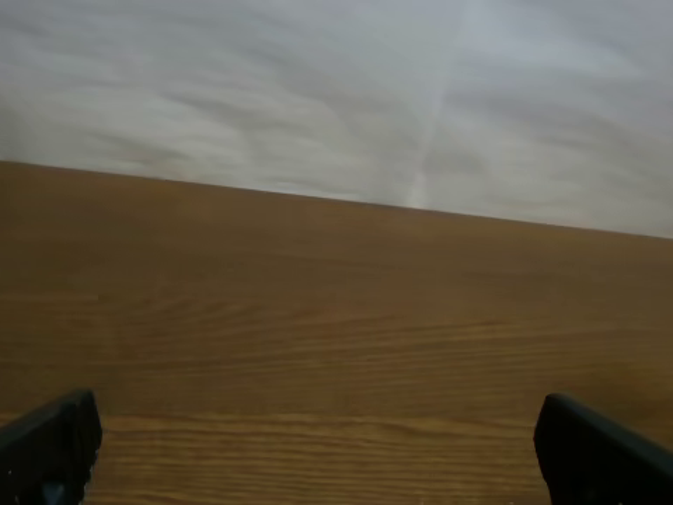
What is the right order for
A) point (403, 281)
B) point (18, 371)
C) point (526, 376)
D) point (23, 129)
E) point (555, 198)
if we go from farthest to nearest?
point (555, 198) > point (23, 129) > point (403, 281) > point (526, 376) > point (18, 371)

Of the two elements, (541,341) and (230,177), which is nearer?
(541,341)

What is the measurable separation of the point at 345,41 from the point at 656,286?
0.516 meters

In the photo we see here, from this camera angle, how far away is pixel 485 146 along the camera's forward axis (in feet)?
2.146

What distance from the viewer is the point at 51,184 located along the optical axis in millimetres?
526

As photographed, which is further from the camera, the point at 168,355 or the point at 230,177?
the point at 230,177

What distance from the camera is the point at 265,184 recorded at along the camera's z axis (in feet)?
2.072

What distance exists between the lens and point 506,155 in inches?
26.24

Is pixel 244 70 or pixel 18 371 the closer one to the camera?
pixel 18 371

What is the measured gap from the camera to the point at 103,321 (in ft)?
1.147

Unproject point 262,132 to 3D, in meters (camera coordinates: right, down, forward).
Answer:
(-0.097, -0.157, 0.593)

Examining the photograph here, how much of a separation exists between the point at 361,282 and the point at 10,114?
0.468m

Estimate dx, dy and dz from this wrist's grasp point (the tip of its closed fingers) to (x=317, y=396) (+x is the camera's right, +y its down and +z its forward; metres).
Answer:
(-0.009, 0.069, 0.236)

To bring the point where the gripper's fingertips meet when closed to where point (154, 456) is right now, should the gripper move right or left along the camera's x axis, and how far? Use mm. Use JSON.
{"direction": "left", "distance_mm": 103}

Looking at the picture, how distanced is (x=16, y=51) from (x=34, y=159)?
12.9 centimetres

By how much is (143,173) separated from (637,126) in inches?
27.64

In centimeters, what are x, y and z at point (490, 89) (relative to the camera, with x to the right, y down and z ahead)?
(20.3, -21.6, 61.1)

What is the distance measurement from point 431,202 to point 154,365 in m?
0.483

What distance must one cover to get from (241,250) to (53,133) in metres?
0.297

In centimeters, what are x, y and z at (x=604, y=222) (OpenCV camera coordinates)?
(43.7, -4.9, 76.1)

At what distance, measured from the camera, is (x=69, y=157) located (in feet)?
1.856

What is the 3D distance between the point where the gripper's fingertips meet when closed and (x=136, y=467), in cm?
21.4

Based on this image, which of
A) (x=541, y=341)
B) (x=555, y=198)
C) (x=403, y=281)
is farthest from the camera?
(x=555, y=198)

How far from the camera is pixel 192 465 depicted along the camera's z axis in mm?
265

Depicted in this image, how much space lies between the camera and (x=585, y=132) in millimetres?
668

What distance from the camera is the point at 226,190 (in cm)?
61.0

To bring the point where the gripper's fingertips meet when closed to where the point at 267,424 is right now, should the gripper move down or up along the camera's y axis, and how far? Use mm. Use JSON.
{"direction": "down", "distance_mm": 79}
